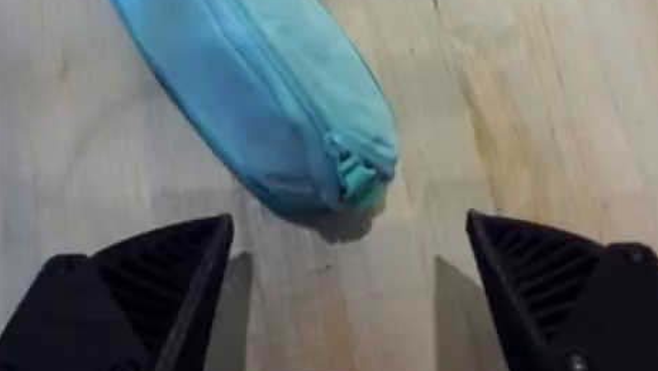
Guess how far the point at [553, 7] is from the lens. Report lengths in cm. The point at [553, 7] sits about 31.8 cm away.
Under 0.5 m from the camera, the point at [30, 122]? Yep
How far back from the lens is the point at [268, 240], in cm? About 26.8 cm.
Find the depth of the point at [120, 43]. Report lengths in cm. 28.6 cm or so.
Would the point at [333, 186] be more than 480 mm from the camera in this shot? Nope
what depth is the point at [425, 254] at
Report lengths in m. Around 0.273 m.
